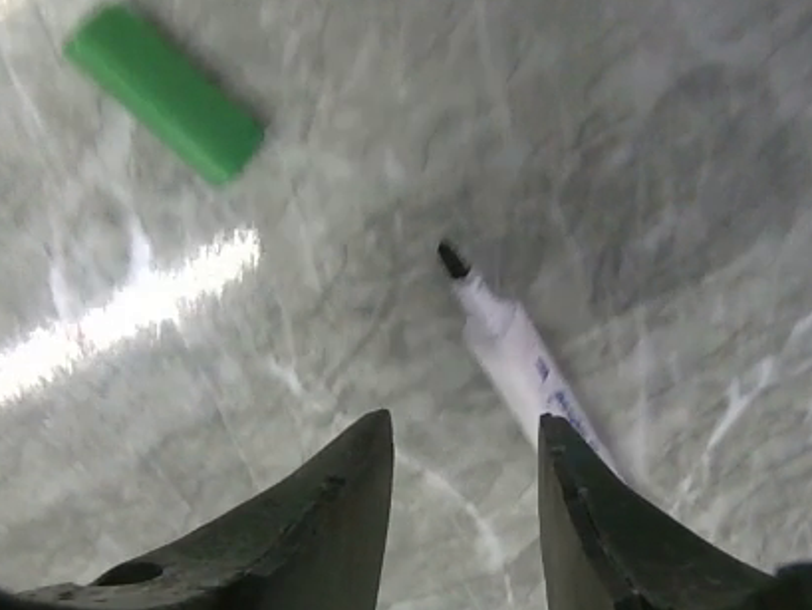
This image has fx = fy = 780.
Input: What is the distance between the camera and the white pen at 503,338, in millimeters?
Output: About 161 millimeters from the camera.
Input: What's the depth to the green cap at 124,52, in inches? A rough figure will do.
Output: The depth is 5 inches.
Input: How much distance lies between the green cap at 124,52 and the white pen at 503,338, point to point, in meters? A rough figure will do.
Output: approx 0.08 meters
